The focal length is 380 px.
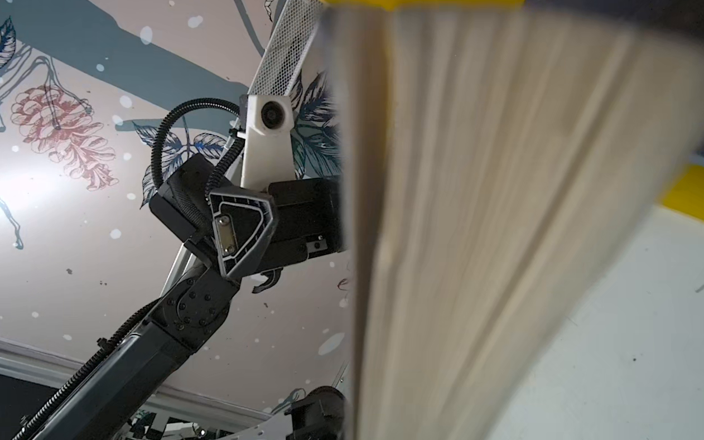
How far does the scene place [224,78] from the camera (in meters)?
0.644

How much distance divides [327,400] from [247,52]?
1.692ft

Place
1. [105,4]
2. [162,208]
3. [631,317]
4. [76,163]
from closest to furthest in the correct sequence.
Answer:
[631,317] < [162,208] < [105,4] < [76,163]

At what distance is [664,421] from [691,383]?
0.099 ft

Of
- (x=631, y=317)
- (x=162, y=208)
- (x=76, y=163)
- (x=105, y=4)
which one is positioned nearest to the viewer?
(x=631, y=317)

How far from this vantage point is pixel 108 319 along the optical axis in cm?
72.3

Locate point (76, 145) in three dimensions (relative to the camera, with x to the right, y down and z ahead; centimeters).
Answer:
(-43.8, -11.3, 64.5)

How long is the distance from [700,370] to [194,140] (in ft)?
2.276

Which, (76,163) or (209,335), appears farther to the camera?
(76,163)

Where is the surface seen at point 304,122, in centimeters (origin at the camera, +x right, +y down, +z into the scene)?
(-8.0, -16.2, 67.7)

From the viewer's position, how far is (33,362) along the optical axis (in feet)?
2.301

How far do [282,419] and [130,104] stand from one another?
513 millimetres

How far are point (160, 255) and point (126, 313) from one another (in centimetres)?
12.4

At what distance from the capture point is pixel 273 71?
1.984 feet

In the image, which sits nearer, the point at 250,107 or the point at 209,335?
the point at 250,107

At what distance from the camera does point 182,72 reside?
634mm

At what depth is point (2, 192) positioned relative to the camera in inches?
25.59

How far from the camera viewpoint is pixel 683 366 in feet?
0.786

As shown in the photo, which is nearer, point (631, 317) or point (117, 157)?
point (631, 317)

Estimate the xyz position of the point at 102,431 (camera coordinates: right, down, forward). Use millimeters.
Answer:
(-232, 187, 378)

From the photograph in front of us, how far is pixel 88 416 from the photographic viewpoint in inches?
14.62

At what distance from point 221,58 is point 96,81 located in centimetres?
19.0

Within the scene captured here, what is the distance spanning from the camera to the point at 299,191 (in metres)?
0.329
